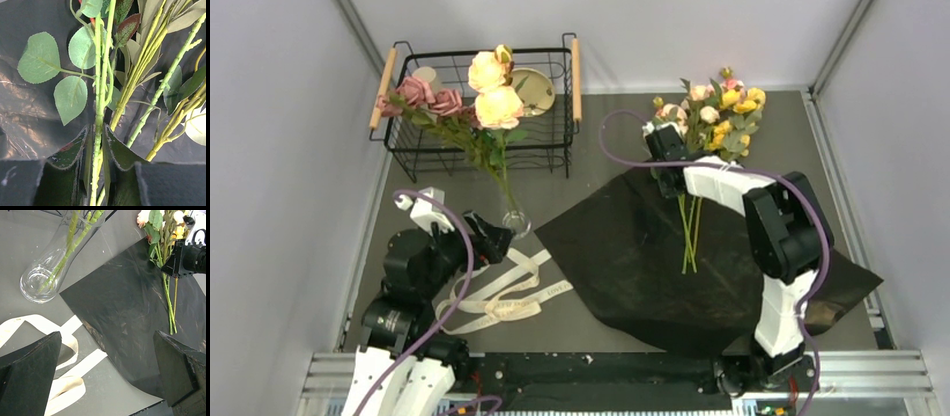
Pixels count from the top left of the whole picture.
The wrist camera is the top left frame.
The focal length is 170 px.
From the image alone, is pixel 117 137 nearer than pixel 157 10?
No

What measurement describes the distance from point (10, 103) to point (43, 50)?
0.174ft

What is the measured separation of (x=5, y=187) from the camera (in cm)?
3.0

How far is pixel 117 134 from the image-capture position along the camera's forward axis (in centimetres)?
17.7

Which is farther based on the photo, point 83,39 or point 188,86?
point 188,86

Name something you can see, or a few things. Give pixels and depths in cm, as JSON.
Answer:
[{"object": "flowers", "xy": [135, 81], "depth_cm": 14.5}]

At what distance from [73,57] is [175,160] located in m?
0.17

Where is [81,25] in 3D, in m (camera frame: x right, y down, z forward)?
(-0.018, -0.064, 0.140)

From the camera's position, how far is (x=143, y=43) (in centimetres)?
13.8

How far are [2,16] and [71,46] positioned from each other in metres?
0.05

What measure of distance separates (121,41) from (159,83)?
2.59 inches

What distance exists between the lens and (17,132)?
147mm

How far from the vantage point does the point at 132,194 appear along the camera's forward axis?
0.137 ft

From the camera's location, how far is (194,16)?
12.5cm

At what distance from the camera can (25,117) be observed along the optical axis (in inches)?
5.75

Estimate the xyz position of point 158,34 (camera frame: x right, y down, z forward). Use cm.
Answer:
(4.3, -5.4, 13.2)

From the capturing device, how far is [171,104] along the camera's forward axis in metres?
0.17
